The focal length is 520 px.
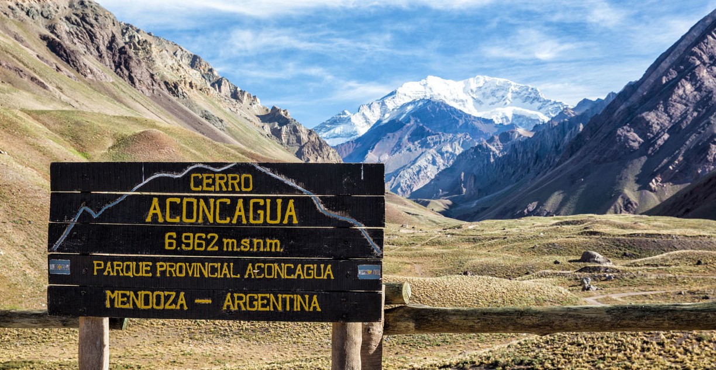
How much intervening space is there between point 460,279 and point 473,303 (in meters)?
5.73

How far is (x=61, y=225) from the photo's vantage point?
8.10 metres

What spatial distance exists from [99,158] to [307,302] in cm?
8182

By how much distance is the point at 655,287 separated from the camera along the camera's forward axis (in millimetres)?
45125

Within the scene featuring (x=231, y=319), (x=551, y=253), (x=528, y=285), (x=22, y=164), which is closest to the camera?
(x=231, y=319)

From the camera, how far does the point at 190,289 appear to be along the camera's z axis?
7973 mm

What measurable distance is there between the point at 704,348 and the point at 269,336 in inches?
746

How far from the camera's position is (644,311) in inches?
343

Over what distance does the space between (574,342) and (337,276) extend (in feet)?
39.5

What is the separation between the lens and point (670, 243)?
74.1 metres

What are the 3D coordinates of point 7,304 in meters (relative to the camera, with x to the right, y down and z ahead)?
(-19.62, 6.72, 28.97)

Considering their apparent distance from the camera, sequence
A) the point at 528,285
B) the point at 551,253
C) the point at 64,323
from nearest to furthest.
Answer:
the point at 64,323 → the point at 528,285 → the point at 551,253

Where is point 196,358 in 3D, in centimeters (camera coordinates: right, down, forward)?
(-692, 743, 2219)

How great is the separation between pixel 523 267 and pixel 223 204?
58.5 metres

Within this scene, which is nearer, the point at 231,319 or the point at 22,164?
the point at 231,319

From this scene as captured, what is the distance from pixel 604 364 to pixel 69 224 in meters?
13.5

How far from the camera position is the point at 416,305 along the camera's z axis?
353 inches

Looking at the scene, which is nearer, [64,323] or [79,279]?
[79,279]

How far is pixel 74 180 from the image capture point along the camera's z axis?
26.5 feet

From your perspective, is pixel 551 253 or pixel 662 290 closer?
pixel 662 290

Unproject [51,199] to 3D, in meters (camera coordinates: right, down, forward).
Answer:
(-4.72, 0.22, 7.96)

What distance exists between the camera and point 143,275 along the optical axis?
26.3 feet

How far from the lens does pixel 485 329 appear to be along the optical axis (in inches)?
350
